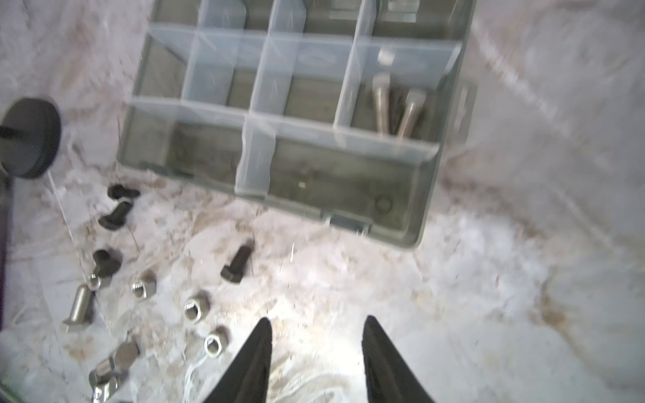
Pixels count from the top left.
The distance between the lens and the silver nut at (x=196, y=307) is 24.9 cm.
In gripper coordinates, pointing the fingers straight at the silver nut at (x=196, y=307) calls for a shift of 13.5 cm to the left and 12.2 cm down.
